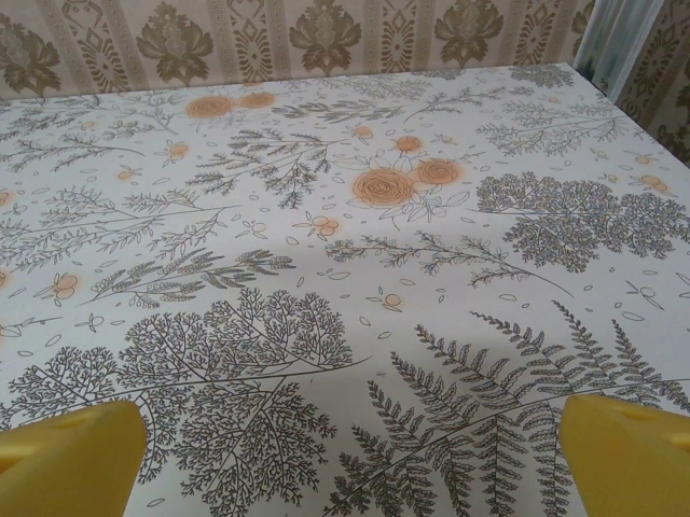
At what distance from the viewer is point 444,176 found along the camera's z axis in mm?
287

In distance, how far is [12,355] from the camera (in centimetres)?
19.6

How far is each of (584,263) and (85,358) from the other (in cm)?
26.0

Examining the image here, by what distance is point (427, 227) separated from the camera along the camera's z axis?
0.252 metres

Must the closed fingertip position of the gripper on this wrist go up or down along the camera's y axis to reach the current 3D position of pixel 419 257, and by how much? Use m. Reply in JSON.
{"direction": "up", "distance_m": 0.036}

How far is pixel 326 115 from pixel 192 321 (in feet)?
0.691

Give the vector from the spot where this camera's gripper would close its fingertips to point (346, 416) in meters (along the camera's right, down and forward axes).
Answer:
(-0.002, 0.030, 0.081)

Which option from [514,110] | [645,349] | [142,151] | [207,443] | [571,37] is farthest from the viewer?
[571,37]

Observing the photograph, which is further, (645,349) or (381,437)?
(645,349)

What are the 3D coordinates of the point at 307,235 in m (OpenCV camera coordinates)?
(-0.024, -0.013, 0.249)

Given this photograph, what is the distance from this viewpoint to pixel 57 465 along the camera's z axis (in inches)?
2.66

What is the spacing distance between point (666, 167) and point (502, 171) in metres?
0.117

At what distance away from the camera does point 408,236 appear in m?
0.248

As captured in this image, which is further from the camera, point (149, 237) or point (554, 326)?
point (149, 237)

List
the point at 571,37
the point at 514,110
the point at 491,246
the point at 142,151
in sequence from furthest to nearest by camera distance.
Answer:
the point at 571,37
the point at 514,110
the point at 142,151
the point at 491,246

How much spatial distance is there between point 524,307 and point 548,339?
0.020m

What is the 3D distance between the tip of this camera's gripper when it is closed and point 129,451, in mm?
48

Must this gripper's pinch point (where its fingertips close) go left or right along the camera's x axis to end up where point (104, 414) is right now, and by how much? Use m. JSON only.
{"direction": "left", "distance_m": 0.049}

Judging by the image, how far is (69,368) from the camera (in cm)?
19.1

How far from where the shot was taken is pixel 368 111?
0.349 metres

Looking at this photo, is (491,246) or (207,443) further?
(491,246)

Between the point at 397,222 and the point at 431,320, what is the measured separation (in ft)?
0.238

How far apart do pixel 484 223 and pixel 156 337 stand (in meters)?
0.192

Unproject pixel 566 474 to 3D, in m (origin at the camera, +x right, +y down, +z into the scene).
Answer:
(0.083, 0.082, 0.158)

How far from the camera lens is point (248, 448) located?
16.6 centimetres

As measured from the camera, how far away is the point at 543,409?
175 mm

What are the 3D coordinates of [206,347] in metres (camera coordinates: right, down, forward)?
(-0.067, 0.042, 0.198)
